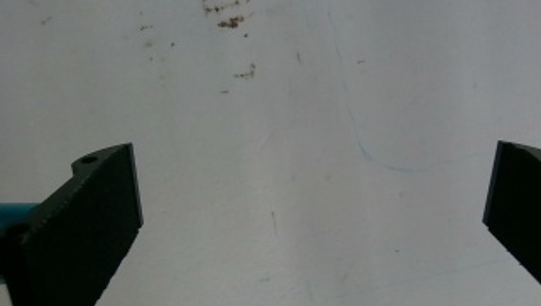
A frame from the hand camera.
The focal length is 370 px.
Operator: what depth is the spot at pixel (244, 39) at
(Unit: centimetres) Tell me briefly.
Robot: It's roughly 22.8 centimeters from the lens.
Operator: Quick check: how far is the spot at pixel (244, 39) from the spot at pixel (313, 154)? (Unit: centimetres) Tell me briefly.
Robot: 8.5 centimeters or so.
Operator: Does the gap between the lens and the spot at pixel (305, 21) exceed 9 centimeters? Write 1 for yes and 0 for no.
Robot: 1
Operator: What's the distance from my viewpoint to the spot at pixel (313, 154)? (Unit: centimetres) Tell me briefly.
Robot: Around 23.5 centimeters.
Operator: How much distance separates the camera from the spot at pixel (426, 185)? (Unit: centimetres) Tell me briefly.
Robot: I'd say 23.6 centimeters.
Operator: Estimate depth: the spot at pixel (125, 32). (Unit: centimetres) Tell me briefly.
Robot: I'd say 22.9 centimeters.
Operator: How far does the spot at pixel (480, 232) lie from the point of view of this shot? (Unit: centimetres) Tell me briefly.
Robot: The depth is 23.9 centimeters.
